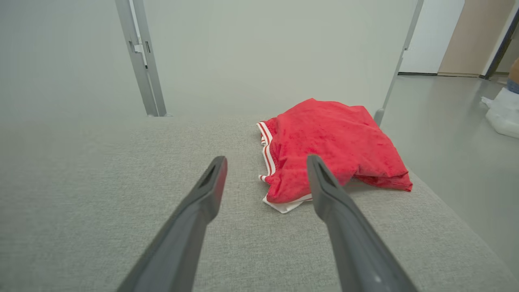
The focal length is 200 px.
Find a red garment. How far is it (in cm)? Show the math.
Location: (329, 129)
Endpoints: (263, 154), (391, 142)
Apparent size = √((391 - 263)² + (154 - 142)²) = 129 px
Real size ≈ 19.8 cm
Distance from the camera = focal length · real size / apparent size = 200 · 19.8 / 129 = 30.7 cm
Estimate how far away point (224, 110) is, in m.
0.83
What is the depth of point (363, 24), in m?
0.73
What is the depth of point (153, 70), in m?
0.71
